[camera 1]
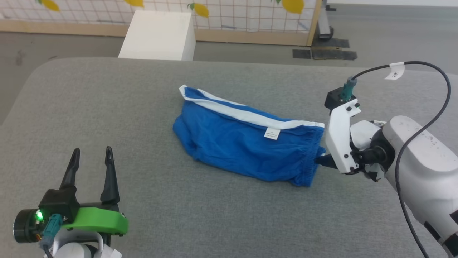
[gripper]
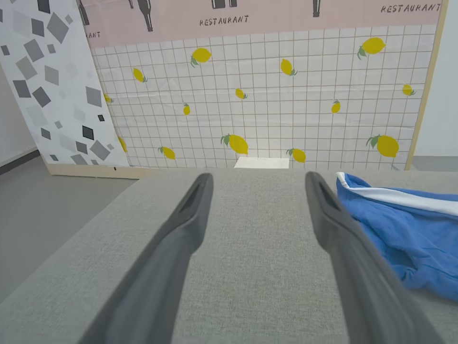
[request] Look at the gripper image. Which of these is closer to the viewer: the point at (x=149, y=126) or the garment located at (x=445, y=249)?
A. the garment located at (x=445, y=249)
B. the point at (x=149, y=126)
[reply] A
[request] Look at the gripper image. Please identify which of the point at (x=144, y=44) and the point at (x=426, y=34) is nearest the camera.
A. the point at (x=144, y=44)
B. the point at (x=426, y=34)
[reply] B
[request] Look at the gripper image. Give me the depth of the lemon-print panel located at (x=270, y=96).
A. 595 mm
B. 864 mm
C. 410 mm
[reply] B
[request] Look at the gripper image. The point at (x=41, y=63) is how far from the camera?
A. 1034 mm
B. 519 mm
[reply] A
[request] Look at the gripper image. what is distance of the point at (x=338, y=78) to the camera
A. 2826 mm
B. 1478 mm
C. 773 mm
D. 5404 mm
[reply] C
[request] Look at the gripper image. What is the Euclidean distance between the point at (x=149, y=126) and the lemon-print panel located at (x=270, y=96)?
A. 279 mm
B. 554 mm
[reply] B
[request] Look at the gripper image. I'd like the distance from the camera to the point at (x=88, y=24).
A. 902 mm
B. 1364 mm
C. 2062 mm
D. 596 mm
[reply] A
